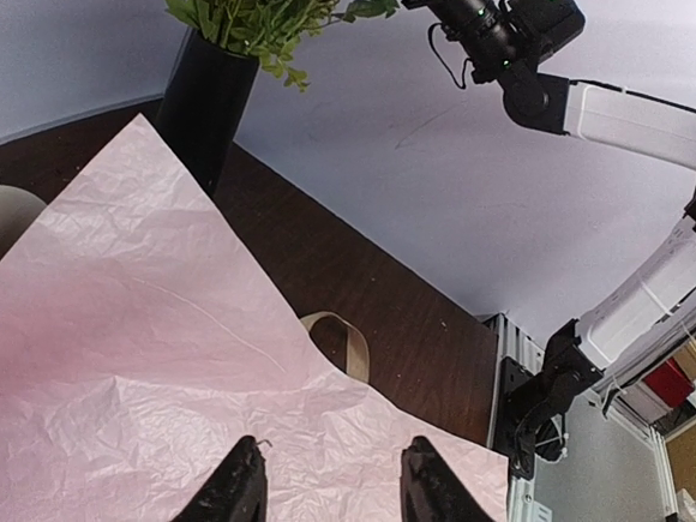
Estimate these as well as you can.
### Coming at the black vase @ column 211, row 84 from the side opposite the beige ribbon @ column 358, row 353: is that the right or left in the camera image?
Left

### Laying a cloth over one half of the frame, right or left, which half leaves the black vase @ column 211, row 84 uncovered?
Right

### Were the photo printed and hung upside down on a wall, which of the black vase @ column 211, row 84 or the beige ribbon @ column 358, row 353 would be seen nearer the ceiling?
The beige ribbon

